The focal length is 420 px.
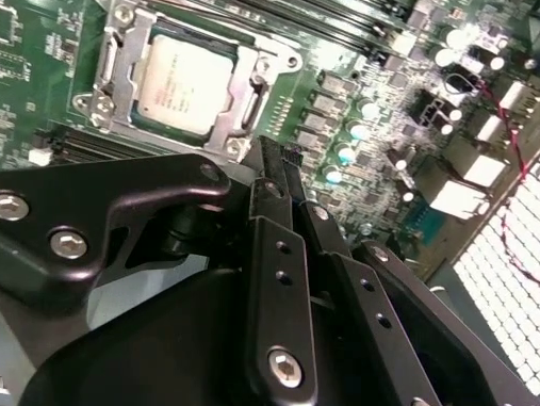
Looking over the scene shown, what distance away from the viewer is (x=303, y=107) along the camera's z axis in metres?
0.22

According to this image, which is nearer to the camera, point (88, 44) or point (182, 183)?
point (182, 183)

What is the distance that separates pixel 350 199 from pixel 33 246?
0.20 metres

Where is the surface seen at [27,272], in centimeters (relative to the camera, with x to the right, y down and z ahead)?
(-3.8, 1.1, 6.4)

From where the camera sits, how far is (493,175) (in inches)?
8.37

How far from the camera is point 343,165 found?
9.38 inches

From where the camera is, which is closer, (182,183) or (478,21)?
(182,183)

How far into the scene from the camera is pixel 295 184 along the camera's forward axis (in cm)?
13.8

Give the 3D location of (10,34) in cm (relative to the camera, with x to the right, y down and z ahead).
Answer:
(-12.5, -8.1, 19.0)

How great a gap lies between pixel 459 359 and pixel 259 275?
0.05 meters

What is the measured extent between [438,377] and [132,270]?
2.92 inches

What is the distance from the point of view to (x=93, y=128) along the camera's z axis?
218mm

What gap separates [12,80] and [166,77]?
8.1cm

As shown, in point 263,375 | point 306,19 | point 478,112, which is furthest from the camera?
point 478,112

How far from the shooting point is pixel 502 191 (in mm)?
212

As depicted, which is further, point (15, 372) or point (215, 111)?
point (215, 111)

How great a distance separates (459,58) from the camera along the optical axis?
20.9 centimetres

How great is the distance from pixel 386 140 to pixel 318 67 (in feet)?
0.18

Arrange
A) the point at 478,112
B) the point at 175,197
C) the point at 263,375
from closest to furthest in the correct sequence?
the point at 263,375 → the point at 175,197 → the point at 478,112

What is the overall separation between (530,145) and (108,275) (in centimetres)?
19.7

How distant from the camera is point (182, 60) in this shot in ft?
0.64

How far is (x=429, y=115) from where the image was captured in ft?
0.70

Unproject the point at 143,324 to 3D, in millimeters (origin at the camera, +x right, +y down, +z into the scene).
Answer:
(-21, 20, 68)
